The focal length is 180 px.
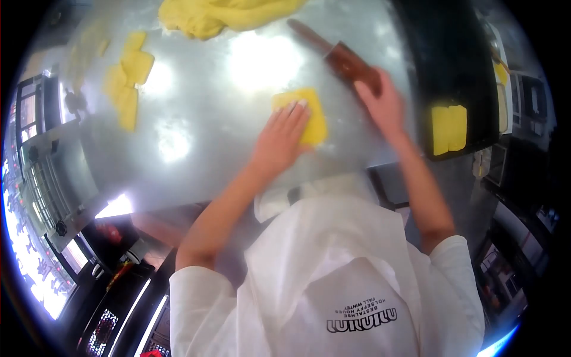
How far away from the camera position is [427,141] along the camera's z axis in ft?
1.172

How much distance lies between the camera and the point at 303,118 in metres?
0.370

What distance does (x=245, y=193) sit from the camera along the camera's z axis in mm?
354

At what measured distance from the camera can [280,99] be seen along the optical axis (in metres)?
0.363

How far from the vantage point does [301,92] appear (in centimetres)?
36.4

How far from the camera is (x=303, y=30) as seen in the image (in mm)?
261

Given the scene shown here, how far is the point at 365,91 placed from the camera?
11.63 inches

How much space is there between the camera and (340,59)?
0.276 metres

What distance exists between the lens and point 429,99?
0.329 metres
